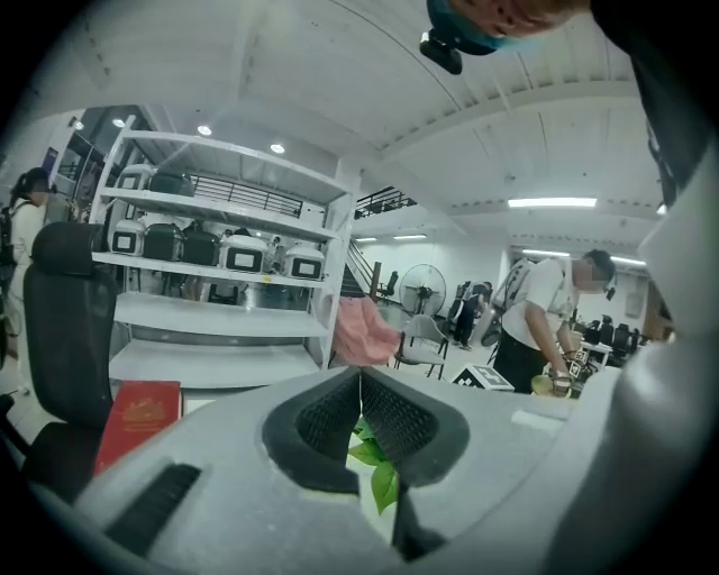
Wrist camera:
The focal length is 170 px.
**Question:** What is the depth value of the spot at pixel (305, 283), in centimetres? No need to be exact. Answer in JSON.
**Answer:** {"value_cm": 126}

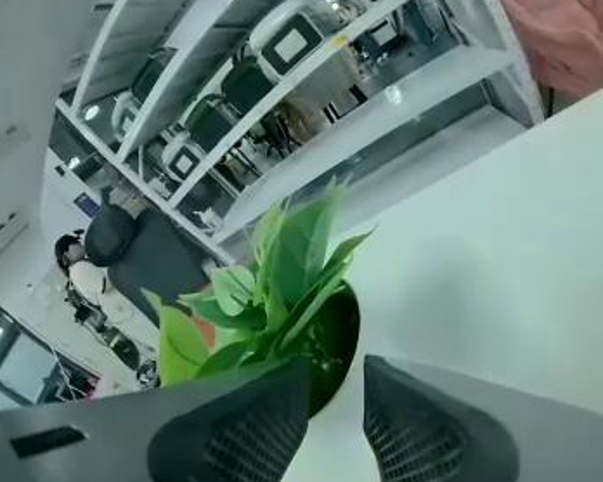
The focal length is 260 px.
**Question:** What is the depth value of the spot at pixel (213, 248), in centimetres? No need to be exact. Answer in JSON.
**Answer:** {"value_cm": 171}

